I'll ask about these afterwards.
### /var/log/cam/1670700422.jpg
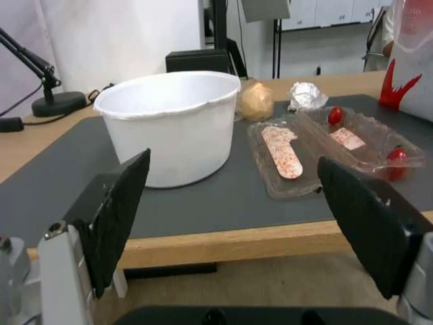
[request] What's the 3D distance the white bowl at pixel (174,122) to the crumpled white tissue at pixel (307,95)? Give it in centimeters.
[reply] ~37.3 centimetres.
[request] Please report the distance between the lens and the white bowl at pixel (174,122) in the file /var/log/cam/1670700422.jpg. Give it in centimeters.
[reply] ~26.7 centimetres.
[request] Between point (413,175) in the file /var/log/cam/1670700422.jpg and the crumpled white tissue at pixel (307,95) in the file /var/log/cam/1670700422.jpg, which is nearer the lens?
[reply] Point (413,175) in the file /var/log/cam/1670700422.jpg.
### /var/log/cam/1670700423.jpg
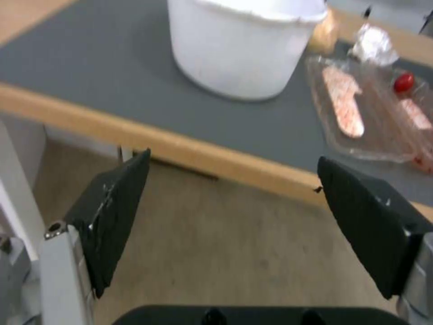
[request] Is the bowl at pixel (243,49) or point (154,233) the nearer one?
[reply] The bowl at pixel (243,49).
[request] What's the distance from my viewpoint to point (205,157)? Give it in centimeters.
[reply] ~23.7 centimetres.
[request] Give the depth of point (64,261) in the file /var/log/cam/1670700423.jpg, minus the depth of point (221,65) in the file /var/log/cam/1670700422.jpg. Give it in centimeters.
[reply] -64.4 centimetres.
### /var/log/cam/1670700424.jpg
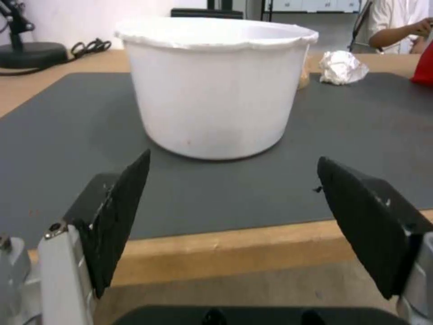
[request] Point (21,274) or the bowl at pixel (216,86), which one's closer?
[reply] Point (21,274).
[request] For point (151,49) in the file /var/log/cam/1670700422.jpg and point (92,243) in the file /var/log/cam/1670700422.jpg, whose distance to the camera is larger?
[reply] Point (151,49) in the file /var/log/cam/1670700422.jpg.
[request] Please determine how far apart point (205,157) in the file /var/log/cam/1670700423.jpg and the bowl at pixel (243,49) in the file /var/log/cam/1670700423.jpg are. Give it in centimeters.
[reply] ~10.1 centimetres.
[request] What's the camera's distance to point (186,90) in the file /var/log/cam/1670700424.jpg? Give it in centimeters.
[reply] ~18.7 centimetres.
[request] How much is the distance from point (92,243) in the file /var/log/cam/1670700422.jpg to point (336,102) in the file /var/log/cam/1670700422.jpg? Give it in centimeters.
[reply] ~61.8 centimetres.
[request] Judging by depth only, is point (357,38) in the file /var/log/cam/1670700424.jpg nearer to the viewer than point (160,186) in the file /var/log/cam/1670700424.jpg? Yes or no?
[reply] No.
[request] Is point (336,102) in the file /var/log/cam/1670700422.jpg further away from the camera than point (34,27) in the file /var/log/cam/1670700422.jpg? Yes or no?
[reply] No.
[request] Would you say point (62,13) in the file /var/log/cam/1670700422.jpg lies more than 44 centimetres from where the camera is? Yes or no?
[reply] Yes.
